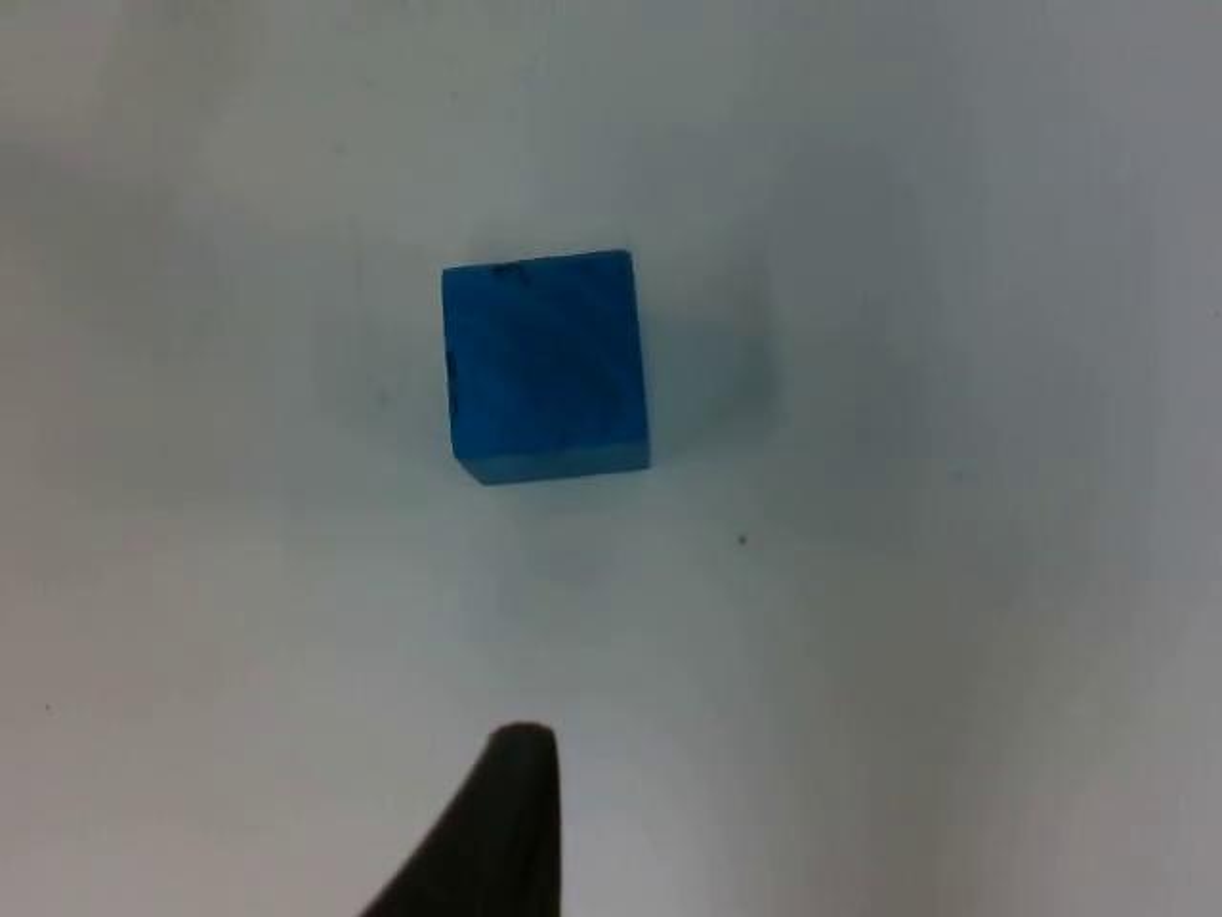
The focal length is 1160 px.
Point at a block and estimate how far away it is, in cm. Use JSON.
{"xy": [547, 367], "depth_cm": 29.6}
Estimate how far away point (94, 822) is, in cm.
33.2
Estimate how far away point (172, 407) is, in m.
0.350
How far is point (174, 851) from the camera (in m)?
0.330
